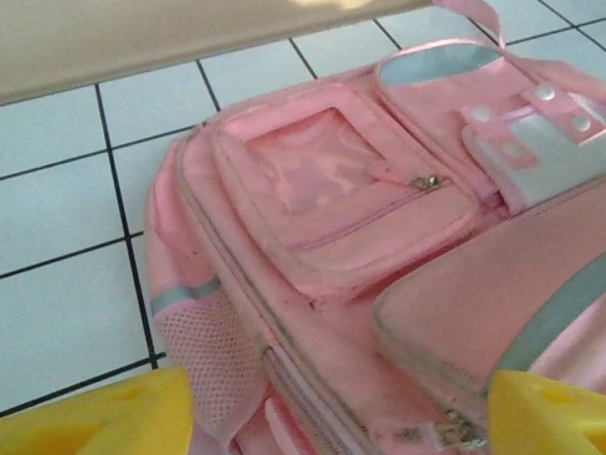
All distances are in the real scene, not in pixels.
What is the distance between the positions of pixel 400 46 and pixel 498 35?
0.11 metres

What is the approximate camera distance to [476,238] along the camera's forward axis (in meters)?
0.24

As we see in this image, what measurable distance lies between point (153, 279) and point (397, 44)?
1.201 ft

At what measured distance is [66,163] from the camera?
0.42m

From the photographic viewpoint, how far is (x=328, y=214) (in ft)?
0.87

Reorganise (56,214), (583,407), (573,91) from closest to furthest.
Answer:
(583,407)
(573,91)
(56,214)

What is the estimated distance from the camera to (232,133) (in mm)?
312

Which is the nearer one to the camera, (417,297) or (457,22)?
(417,297)

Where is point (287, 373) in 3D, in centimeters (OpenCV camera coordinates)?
(-0.6, 6.3, 21.4)

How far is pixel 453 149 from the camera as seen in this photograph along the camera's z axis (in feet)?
0.95

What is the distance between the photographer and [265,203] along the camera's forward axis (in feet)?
0.90

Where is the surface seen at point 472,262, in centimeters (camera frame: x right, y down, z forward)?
(8.1, 1.7, 22.9)

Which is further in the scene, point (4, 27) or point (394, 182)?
point (4, 27)

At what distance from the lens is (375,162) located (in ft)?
0.95

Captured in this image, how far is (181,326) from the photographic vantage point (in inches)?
10.28

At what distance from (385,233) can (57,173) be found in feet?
0.97

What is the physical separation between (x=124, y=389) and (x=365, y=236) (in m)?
0.18

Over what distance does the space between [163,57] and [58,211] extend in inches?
8.40

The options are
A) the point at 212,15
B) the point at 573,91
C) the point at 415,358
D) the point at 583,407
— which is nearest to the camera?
the point at 583,407

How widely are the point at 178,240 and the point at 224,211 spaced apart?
35 millimetres

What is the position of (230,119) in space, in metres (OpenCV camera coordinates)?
(-0.047, -0.069, 0.318)

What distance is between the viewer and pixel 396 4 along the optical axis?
0.57 metres

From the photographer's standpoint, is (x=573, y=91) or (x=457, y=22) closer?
(x=573, y=91)
